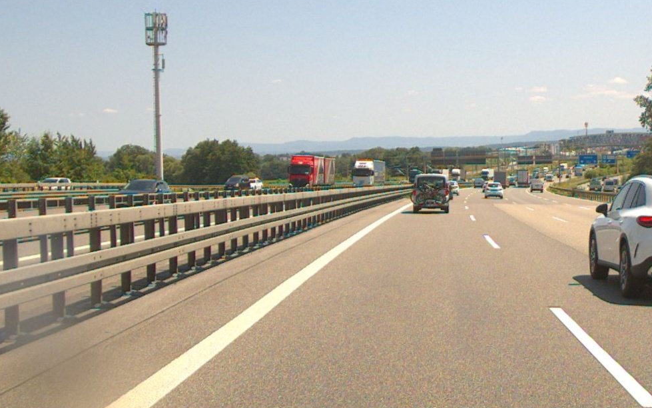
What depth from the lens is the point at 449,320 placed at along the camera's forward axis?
12.1 meters

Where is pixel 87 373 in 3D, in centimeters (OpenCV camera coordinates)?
(-190, 129, 893)

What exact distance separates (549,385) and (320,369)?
196 cm

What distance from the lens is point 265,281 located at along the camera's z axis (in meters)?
16.9

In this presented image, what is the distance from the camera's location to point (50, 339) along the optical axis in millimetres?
11016

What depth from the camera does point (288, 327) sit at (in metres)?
11.6

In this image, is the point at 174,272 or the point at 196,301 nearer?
the point at 196,301

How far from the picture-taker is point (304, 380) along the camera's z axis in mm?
8516

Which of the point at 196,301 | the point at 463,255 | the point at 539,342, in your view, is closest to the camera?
the point at 539,342

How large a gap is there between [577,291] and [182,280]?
6.05 meters

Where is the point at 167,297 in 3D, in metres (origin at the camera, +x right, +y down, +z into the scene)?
(-2.09, 1.18, 14.69)

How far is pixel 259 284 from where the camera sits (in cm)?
1631

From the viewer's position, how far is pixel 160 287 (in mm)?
15928

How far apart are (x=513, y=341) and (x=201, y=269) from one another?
9075 millimetres

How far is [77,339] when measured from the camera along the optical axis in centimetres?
1081

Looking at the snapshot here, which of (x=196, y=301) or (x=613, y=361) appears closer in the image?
(x=613, y=361)

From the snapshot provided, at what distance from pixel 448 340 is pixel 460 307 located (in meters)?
2.83

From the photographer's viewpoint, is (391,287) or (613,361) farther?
(391,287)

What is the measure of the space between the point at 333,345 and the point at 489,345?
1496 mm

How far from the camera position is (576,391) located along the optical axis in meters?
7.97

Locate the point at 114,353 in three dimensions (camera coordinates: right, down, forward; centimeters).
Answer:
(-189, 128, 1000)

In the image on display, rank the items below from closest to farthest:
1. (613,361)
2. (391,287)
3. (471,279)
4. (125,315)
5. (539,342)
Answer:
(613,361) < (539,342) < (125,315) < (391,287) < (471,279)

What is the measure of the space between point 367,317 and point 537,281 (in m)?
4.99
